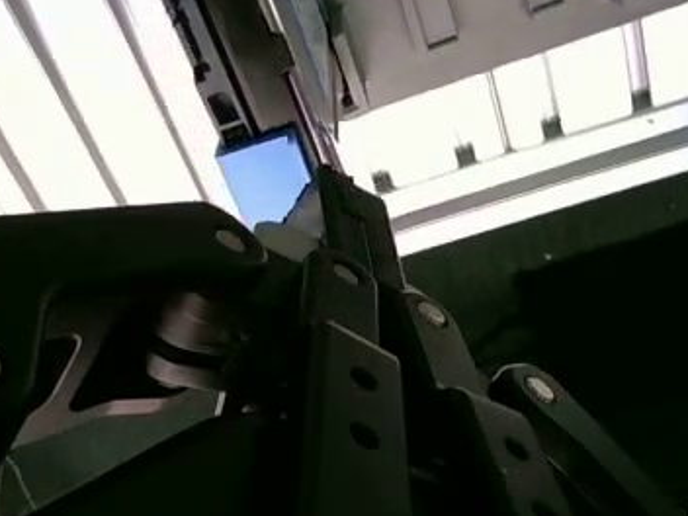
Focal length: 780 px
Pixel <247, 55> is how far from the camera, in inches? 7.0 inches
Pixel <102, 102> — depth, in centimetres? 33.7 centimetres
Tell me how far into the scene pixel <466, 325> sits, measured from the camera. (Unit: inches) 54.9 inches
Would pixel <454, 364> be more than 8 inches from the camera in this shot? no
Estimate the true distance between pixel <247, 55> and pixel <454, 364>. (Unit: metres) 0.097 metres
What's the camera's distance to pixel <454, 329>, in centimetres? 12.6 centimetres
